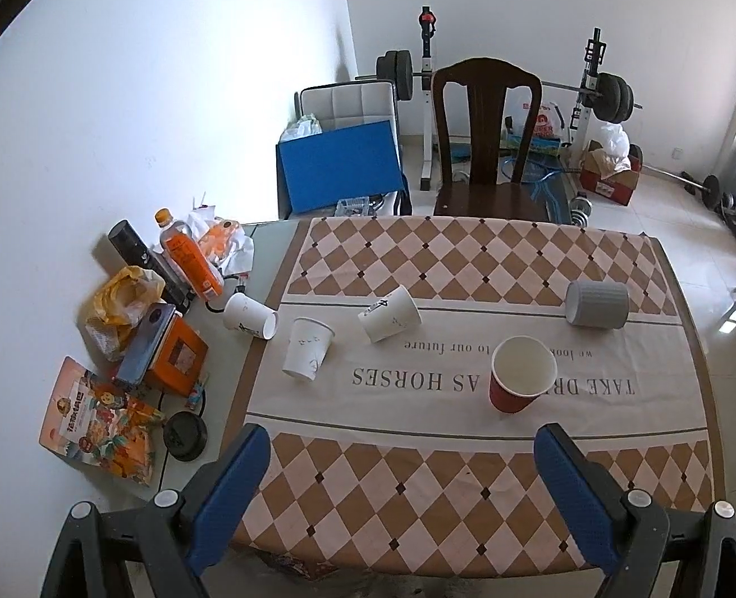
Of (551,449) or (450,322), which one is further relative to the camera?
(450,322)

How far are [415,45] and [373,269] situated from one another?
2.019m

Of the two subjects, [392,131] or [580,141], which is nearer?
[392,131]

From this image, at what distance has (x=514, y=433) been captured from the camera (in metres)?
0.457

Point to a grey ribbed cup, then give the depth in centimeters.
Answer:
(597,304), 48.6 centimeters

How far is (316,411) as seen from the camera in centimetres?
53.2

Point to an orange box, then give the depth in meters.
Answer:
(176, 349), 0.548 meters

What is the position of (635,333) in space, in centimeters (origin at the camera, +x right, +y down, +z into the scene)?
(50.9, 5.6, 51.3)

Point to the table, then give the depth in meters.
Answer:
(453,487), 0.426 meters

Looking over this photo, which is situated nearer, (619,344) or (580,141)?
(619,344)

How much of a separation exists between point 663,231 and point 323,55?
231.5 centimetres

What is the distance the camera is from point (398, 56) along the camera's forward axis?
1.595m

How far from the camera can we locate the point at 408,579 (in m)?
0.808

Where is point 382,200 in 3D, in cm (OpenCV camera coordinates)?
(5.0, -38.9, 132.0)

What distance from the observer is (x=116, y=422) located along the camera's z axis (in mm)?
464

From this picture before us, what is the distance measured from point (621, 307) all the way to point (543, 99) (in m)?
1.990

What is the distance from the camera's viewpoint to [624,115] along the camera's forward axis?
140.4 centimetres

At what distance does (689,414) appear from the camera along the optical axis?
15.44 inches

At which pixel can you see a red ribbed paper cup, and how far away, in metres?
(521,374), 0.436 metres

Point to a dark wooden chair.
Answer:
(484, 144)

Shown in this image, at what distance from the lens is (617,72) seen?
4.959 feet

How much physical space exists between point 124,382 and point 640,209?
2.701 metres
